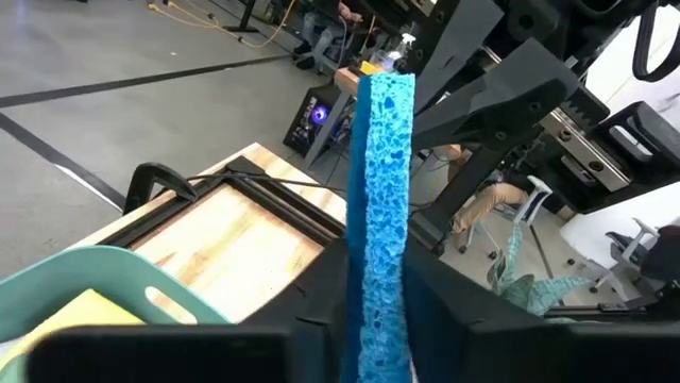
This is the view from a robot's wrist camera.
At which pixel can you see a sponge, and how far away, in feet? If it isn't there, say 'null'.
Answer: [384, 202], 0.3 ft
Depth of the spot at pixel [553, 268] from the viewer? Use feet.
Answer: Around 10.6 ft.
